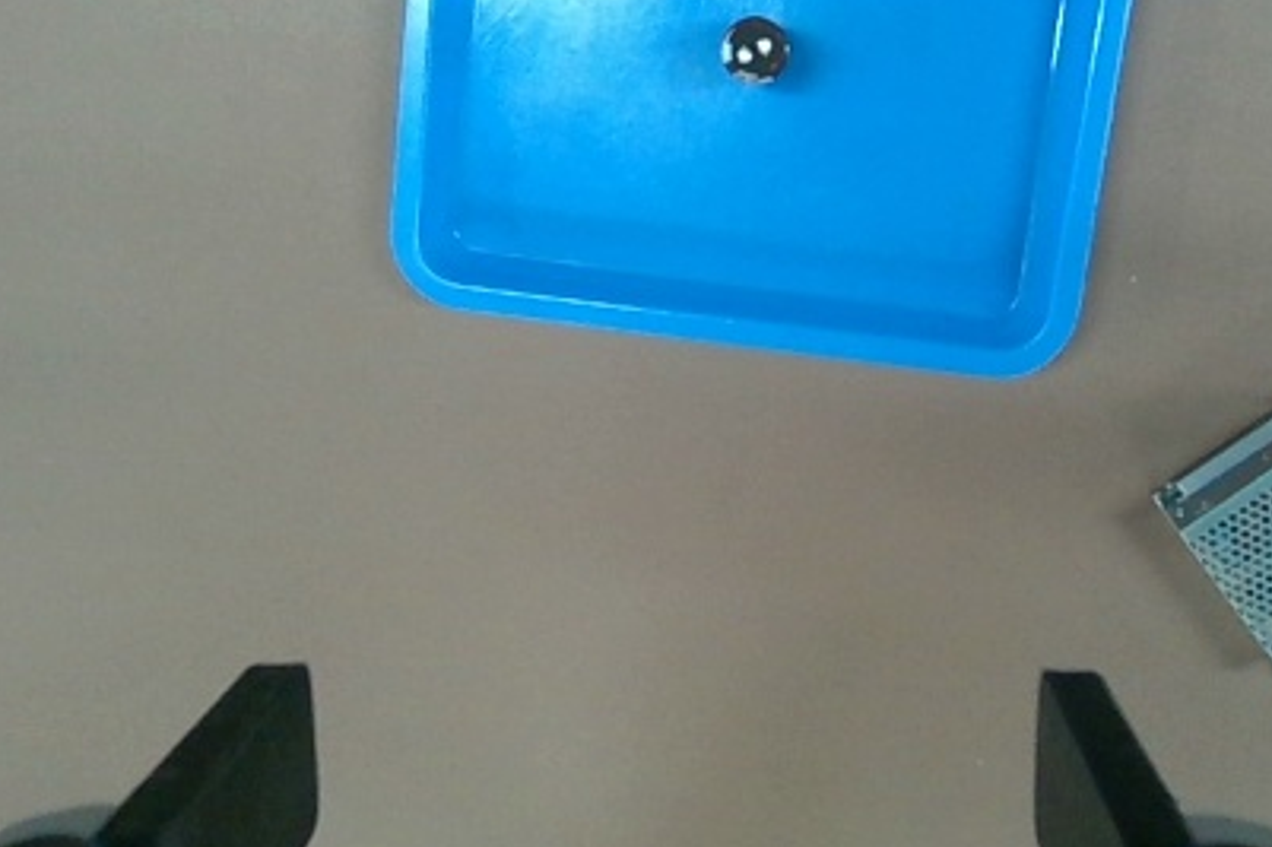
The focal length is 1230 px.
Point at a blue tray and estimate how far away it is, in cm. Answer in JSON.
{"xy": [886, 204], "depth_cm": 61.0}
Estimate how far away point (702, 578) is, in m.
0.65
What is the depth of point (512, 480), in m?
0.64
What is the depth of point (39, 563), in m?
0.66
